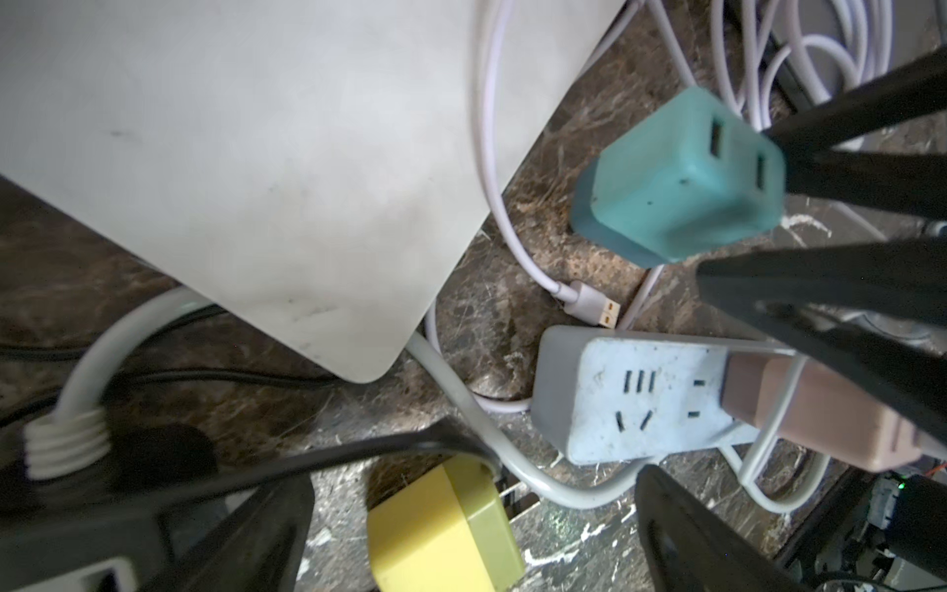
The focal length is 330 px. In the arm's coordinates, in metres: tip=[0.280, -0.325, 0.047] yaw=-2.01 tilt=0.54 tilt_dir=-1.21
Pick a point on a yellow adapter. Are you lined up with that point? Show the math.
Yellow adapter: pixel (441, 528)
Spot straight below the gripper: (434, 427)
Error right in the image ≈ -0.005 m, ignoring height (the point only appears right of the landing spot because of the viewpoint)
Error up in the image ≈ -0.019 m
Image right, in the arm's axes = (cos(yaw), sin(yaw)) = (cos(-2.01), sin(-2.01)) = (-0.425, -0.905)
Image up, in the arm's axes = (-sin(yaw), cos(yaw)) = (0.905, -0.425)
Move = error right × image right + error up × image up = -0.005 × (-0.425, -0.905) + (-0.019) × (0.905, -0.425) = (-0.015, 0.013) m
New position = tip + move = (0.280, -0.325) + (-0.015, 0.013) = (0.265, -0.312) m
Distance to move = √((-0.015)² + 0.013²) = 0.01985 m
Lined up (within 0.02 m)? 0.01985 < 0.02, so yes
